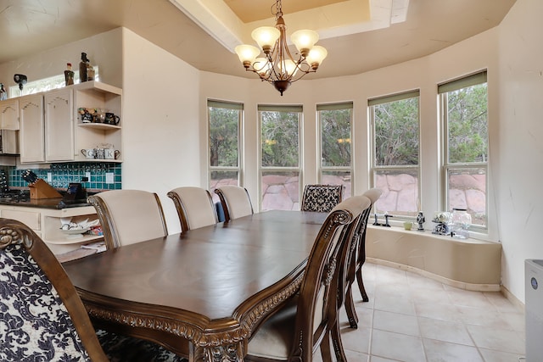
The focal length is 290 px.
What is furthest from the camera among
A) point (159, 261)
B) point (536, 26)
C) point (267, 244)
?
point (536, 26)

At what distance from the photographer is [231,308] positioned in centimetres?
84

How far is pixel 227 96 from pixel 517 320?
4.04 m

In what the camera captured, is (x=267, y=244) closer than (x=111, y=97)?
Yes

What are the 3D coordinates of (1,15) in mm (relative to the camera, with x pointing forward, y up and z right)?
(2709, 1571, -2565)

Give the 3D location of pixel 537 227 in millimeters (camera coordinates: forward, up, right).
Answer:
(2236, -366, 2084)

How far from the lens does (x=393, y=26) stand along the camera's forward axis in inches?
110

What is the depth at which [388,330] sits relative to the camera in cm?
220

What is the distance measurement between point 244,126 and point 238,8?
168 cm

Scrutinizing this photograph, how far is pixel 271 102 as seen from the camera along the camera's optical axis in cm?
436

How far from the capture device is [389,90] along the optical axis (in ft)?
12.6

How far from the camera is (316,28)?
2979 mm

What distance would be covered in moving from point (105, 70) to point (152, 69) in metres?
0.47

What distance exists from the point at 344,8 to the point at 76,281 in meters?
3.16

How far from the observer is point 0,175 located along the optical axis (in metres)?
3.94

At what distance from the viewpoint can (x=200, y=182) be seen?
407cm

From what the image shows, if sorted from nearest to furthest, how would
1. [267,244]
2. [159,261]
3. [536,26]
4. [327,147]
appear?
[159,261]
[267,244]
[536,26]
[327,147]

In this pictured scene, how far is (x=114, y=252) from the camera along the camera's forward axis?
58.3 inches

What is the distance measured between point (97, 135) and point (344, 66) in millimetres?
3114

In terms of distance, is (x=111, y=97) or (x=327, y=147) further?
(x=327, y=147)

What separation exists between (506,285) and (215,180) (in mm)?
3577

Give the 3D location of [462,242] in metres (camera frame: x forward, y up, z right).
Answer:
(2.98, -0.64, 2.00)

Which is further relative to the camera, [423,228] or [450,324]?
[423,228]
